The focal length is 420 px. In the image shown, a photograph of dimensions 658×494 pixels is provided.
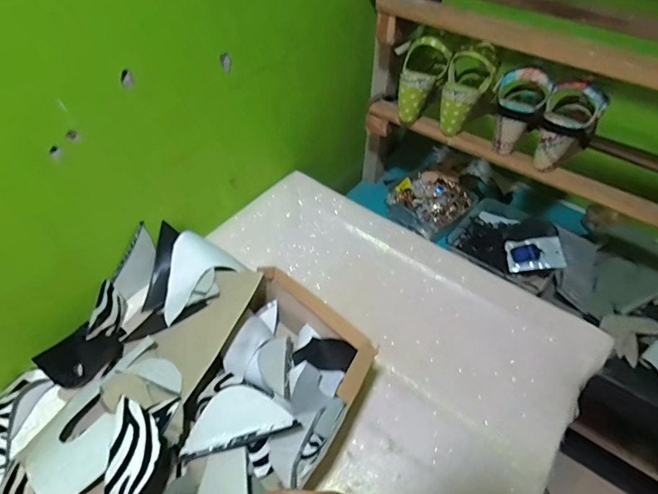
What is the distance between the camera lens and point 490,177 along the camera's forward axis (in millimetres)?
1049

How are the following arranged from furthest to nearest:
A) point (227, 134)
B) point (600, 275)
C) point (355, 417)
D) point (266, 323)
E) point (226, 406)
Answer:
point (600, 275)
point (227, 134)
point (266, 323)
point (355, 417)
point (226, 406)

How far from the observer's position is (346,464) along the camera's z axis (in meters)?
0.506

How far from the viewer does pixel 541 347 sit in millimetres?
615

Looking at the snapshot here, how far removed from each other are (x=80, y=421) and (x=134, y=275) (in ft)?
0.751

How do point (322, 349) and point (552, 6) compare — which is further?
point (552, 6)

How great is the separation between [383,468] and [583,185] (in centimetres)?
52.9

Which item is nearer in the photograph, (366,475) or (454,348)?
(366,475)

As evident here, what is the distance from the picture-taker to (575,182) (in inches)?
26.84

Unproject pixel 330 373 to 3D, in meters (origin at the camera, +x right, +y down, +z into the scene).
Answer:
(0.002, 0.163, 0.544)

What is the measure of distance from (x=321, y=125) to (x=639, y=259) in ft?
2.185

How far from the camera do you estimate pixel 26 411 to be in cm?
52.3

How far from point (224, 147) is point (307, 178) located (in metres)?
0.195

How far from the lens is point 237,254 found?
2.365 ft

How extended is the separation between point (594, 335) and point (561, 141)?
298 mm

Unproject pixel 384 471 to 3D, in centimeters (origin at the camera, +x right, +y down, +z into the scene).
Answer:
(6.6, 26.9, 50.4)

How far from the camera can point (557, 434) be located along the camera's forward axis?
53.7 centimetres

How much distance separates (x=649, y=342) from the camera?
0.735 metres

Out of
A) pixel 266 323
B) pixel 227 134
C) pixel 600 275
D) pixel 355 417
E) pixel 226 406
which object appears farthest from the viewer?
pixel 600 275

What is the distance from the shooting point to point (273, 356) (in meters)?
0.529

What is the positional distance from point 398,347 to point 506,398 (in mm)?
158

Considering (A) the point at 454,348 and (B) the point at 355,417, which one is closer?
(B) the point at 355,417

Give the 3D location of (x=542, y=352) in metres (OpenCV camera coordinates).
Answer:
(0.310, 0.153, 0.611)
